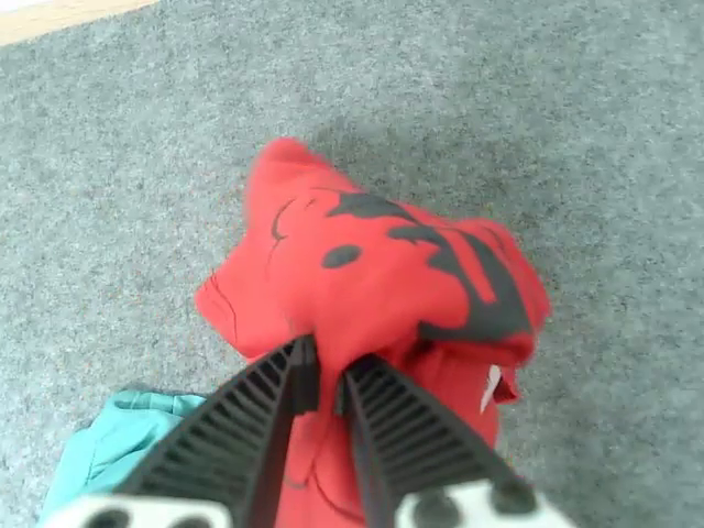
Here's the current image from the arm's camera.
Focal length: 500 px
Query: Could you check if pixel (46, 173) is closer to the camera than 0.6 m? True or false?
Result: True
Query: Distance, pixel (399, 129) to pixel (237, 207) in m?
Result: Roughly 0.109 m in a straight line.
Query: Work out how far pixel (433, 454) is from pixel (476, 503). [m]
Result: Just about 0.014 m.
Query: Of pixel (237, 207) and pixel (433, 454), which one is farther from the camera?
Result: That would be pixel (237, 207).
